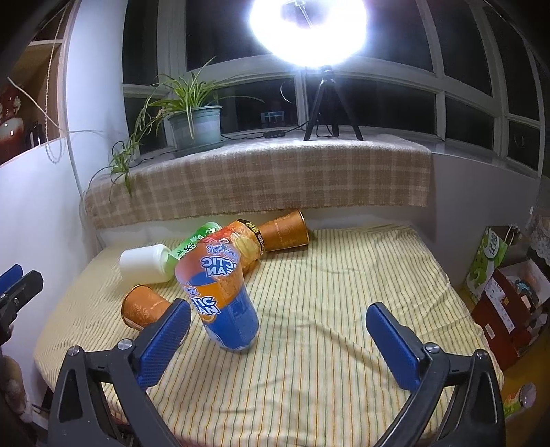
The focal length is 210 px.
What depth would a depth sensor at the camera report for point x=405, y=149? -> Around 36.1 centimeters.
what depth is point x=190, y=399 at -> Around 17.6 centimeters.
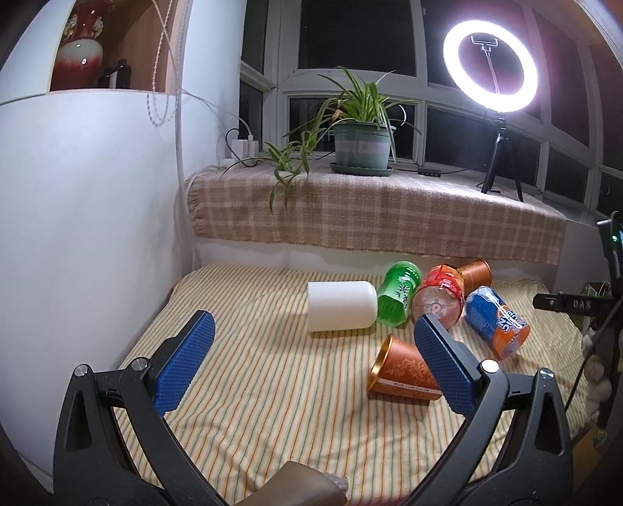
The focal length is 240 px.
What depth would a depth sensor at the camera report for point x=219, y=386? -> Around 24.4 centimeters.
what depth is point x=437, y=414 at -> Around 20.1 centimeters.
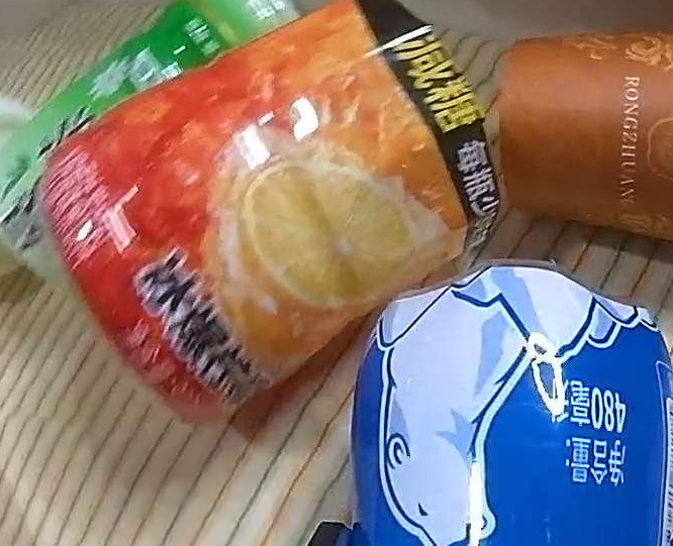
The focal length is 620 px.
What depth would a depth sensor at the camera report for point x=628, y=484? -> Around 8.8 centimeters.
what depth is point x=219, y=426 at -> Around 18.4 centimeters.
